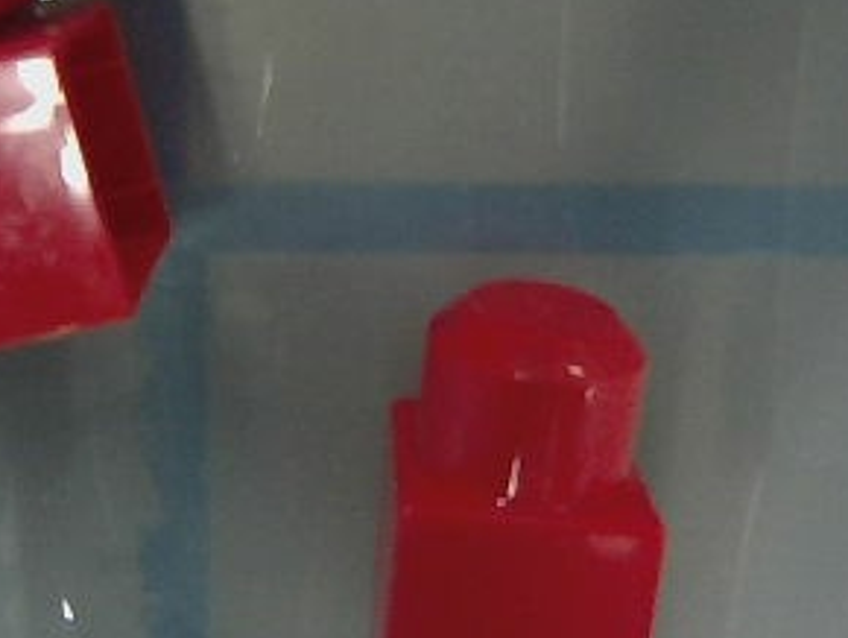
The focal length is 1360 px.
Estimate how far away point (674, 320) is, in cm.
18.0
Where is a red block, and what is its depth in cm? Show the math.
Pixel: (516, 551)
Endpoints: (392, 531), (663, 546)
Apparent span = √((663 − 392)² + (546 − 531)²) = 271 px
True span ≈ 3.0 cm
Depth = focal length × true span ÷ apparent span = 1360 × 3.0 ÷ 271 = 15.1 cm
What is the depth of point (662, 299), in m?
0.179
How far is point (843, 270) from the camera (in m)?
0.179
